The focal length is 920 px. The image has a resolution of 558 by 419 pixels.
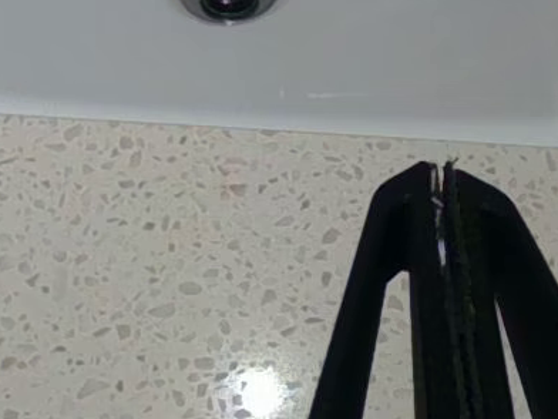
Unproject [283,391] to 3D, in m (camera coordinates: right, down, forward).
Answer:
(0.001, 0.038, 0.191)

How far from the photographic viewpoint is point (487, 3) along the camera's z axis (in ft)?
1.358

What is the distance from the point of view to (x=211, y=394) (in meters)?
0.197

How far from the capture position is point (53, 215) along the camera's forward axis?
227 millimetres

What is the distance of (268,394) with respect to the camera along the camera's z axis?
0.193 m

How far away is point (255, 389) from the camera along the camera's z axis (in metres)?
0.195

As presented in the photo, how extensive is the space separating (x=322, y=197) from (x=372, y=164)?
1.6 centimetres

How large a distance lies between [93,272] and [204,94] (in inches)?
7.46

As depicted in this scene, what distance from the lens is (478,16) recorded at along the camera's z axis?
41.0 cm

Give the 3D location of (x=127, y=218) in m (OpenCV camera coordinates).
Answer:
(-0.035, 0.002, 0.224)

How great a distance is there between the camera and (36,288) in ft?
0.711

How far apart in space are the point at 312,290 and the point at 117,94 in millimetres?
216

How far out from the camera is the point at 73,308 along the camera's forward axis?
0.213 meters

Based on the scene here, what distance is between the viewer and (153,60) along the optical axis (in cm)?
41.1

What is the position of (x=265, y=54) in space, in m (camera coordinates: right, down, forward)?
(-0.005, -0.068, 0.408)
